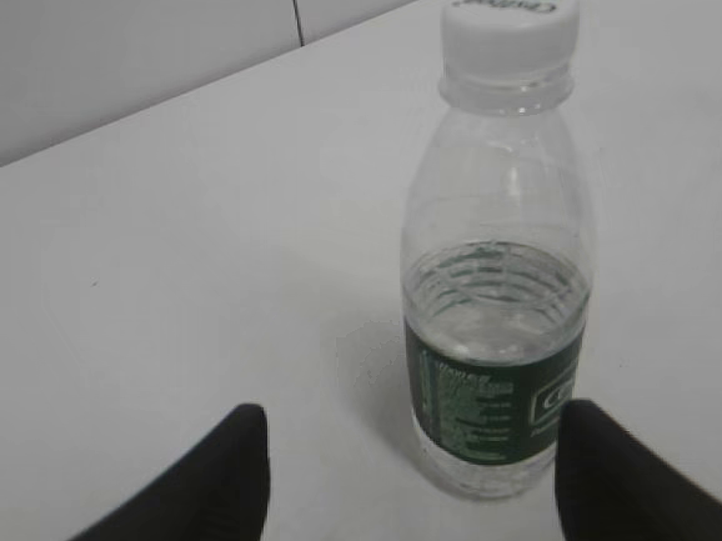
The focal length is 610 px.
Query: Sideways, where's the bottle near 500,326 compared to the fingertips in cm? Format: JSON Use signs: + is right.
Result: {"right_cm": 2.7}
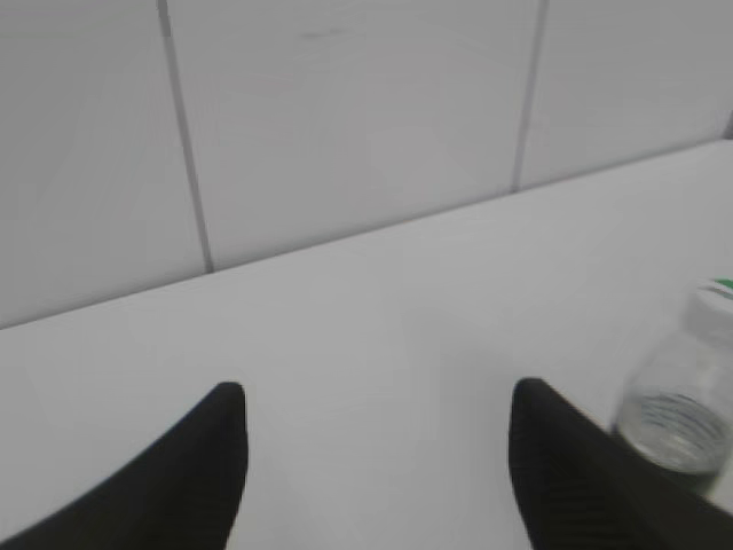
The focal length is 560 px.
Query: Sideways, where's the cestbon bottle near 679,401 compared to the fingertips in cm? Format: JSON Positive means right.
Result: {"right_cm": 15.6}
